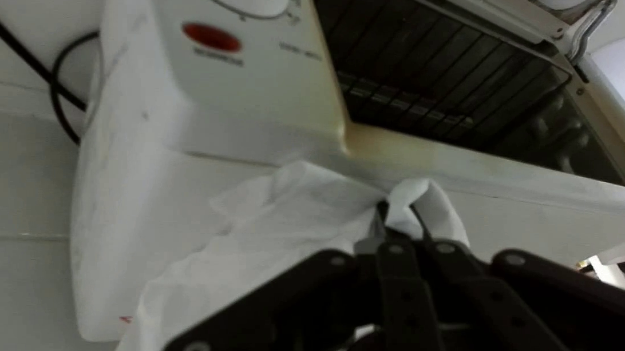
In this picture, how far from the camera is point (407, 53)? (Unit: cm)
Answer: 32 cm.
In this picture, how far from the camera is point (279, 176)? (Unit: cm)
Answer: 14 cm.
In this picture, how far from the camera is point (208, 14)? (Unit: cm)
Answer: 12 cm.
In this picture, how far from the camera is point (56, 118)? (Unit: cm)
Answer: 37 cm.
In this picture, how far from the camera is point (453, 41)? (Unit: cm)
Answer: 31 cm.
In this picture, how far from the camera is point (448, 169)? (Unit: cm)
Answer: 16 cm.
